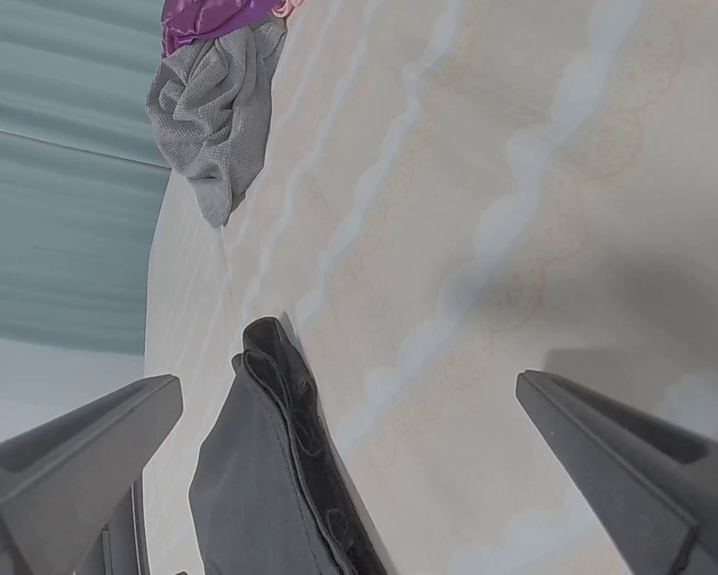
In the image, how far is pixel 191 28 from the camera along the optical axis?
0.297 meters

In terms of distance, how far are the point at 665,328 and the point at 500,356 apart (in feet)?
0.165

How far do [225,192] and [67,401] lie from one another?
102.35 inches

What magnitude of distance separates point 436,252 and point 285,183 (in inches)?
6.45

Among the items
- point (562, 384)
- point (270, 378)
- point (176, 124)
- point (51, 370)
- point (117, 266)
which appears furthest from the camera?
point (51, 370)

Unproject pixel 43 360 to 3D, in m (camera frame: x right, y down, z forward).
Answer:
(-2.131, 0.619, 2.073)

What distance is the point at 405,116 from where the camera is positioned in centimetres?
15.9

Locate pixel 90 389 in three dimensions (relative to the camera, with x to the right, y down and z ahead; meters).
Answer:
(-1.784, 0.779, 2.176)

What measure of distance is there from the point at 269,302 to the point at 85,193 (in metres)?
1.802

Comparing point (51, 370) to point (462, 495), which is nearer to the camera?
point (462, 495)

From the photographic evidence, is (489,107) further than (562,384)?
Yes

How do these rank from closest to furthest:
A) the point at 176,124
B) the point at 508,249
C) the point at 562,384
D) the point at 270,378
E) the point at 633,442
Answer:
1. the point at 633,442
2. the point at 562,384
3. the point at 508,249
4. the point at 270,378
5. the point at 176,124

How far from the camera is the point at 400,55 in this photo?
162mm

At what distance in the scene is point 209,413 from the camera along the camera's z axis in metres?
0.392

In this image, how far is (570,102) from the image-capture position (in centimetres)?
9.5

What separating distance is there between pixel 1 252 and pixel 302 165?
2297mm

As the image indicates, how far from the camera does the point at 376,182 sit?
6.88 inches

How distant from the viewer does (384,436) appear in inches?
6.27

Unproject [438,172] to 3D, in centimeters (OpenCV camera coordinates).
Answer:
(3.2, -4.5, 14.1)

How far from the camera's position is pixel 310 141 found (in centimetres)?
23.9

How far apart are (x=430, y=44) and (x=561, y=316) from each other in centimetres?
13.0

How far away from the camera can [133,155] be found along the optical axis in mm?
1439

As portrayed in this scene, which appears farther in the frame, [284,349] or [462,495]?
[284,349]
